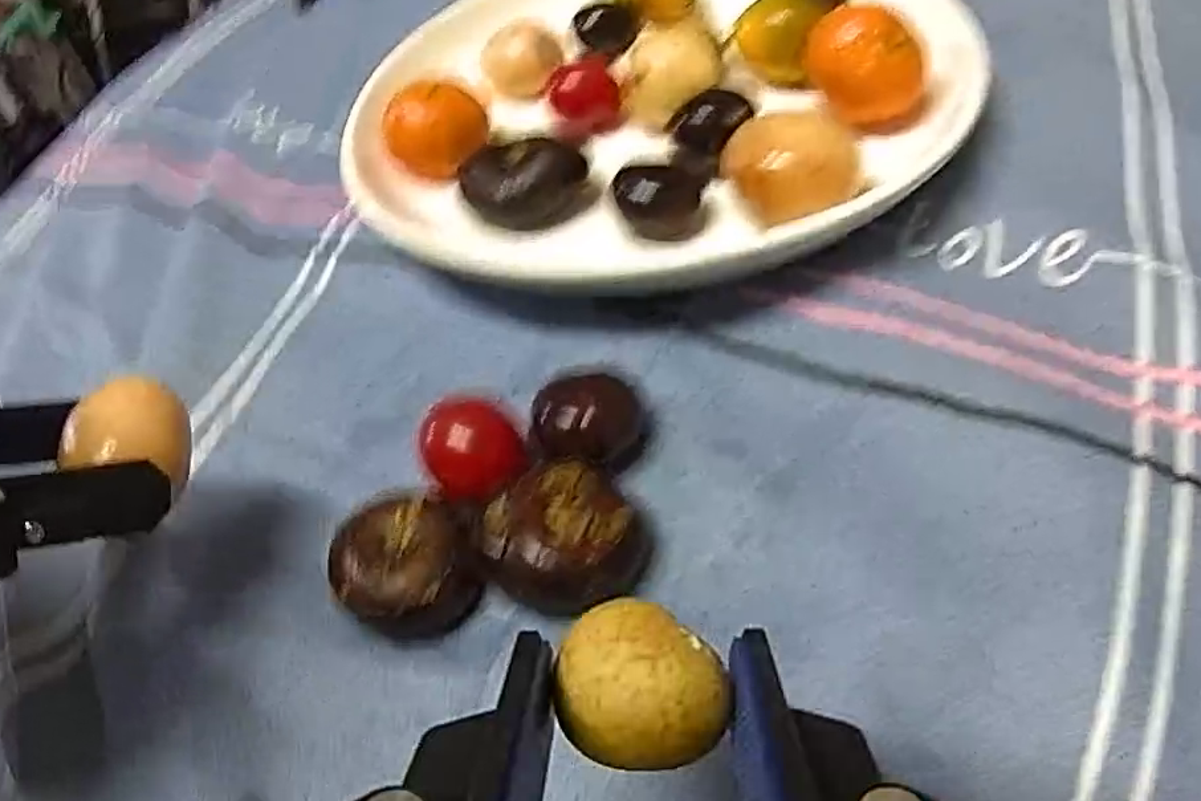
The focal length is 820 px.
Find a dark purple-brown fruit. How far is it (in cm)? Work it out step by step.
Position in the image: (564, 537)
Endpoints: (507, 591), (622, 495)
Size in the image = √((622 − 507)² + (591 − 495)²) = 150 px
True size ≈ 3.8 cm
Depth = focal length × true size ÷ size in the image = 820 × 3.8 ÷ 150 = 20.8 cm
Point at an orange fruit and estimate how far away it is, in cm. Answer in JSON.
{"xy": [866, 59], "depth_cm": 25.9}
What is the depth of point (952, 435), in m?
0.210
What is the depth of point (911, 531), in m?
0.198
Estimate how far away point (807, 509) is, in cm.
20.9
